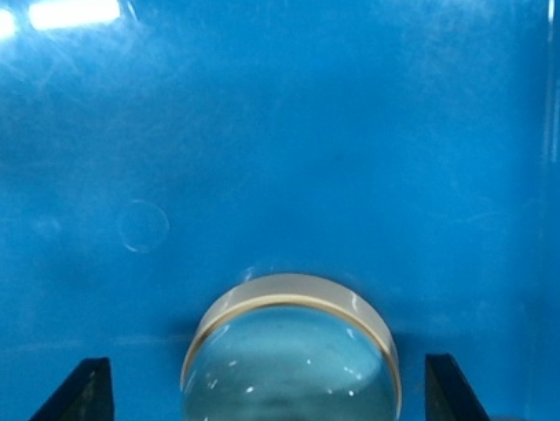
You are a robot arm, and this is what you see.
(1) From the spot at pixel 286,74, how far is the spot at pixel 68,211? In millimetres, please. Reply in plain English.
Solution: Roughly 76 mm in a straight line.
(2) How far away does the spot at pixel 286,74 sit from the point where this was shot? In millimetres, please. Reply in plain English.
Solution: Maybe 140 mm.
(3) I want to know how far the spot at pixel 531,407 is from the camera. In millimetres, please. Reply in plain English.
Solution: Roughly 160 mm from the viewpoint.
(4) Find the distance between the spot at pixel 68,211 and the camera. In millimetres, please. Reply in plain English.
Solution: It's 159 mm away.
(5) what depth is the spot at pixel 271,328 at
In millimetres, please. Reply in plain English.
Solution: 140 mm.
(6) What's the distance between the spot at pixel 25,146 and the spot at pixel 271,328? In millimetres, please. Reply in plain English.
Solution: approx 87 mm
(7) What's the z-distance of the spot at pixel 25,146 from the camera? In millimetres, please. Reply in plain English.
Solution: Approximately 154 mm.
